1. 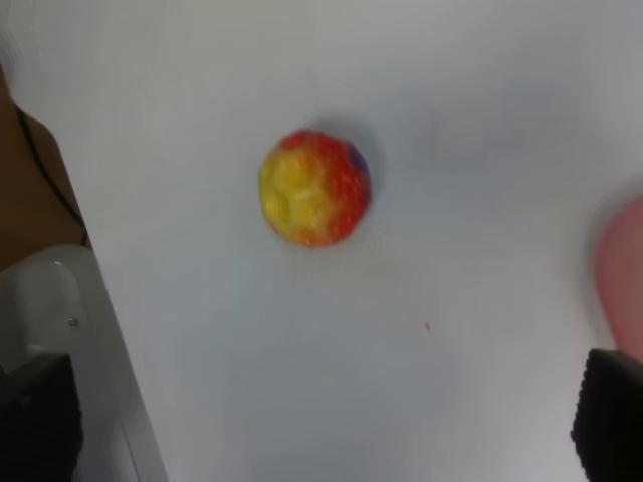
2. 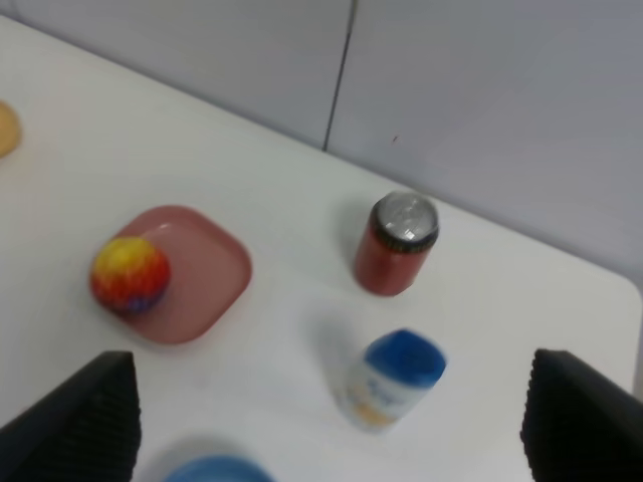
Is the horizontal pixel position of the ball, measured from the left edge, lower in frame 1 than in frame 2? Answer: no
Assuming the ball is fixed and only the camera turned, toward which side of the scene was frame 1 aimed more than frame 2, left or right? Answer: left
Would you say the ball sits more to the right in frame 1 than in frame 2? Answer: yes
